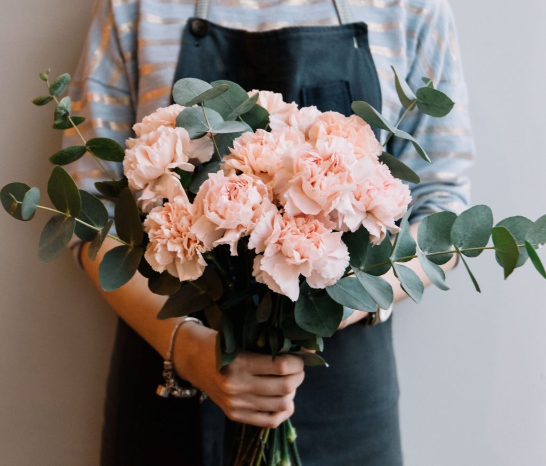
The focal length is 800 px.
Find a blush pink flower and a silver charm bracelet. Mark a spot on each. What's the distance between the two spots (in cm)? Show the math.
Blush pink flower: at (320, 177), depth ≈ 58.3 cm
Silver charm bracelet: at (169, 371), depth ≈ 84.3 cm
Difference across the image ≈ 23.5 cm
Depth difference = 84.3 − 58.3 = 26.0 cm
Distance = √(difference across the image² + depth difference²) = √(23.5² + 26.0²) = 35.0 cm
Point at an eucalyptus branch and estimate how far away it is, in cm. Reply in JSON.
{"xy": [430, 254], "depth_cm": 65.4}
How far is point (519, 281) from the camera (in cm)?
105.2
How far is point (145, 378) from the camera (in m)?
0.92
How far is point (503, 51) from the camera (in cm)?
103.6
